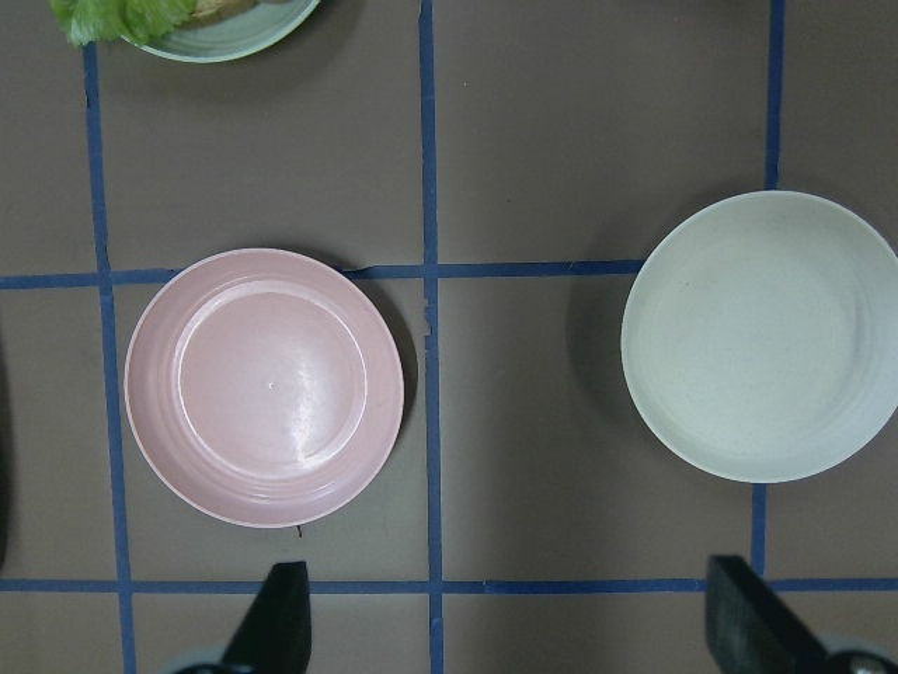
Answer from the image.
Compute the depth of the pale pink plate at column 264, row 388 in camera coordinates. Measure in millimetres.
approx. 488mm
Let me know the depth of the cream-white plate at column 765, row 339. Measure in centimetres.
approx. 46.6cm
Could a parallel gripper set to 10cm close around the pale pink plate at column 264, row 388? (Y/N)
N
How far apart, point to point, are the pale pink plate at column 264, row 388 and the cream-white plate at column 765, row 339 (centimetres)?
approx. 36.7cm
